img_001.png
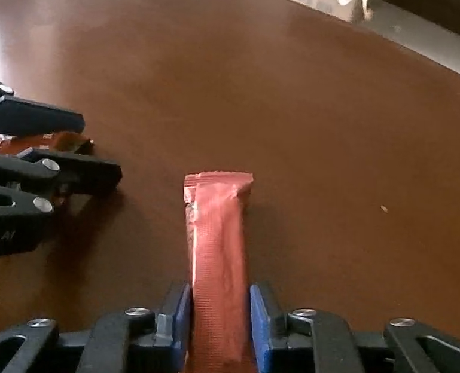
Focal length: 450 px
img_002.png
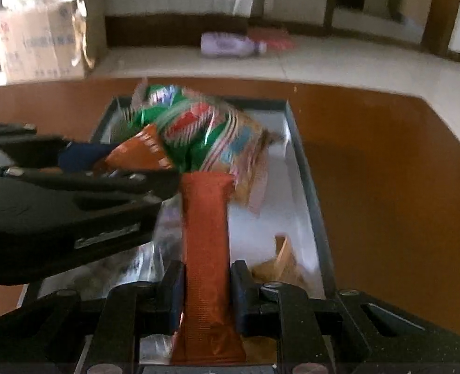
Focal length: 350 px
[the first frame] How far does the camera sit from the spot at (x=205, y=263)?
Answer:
13.9cm.
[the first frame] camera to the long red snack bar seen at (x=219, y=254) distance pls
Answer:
14.1cm.
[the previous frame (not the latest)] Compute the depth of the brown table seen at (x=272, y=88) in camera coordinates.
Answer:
27.2cm.
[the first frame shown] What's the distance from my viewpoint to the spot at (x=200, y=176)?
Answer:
18.7cm.
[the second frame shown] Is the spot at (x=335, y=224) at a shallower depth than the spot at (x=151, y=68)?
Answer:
Yes.
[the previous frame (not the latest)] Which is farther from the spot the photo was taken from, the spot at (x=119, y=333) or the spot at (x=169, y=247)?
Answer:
The spot at (x=169, y=247).
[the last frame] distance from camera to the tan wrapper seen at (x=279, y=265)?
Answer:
17.2cm.
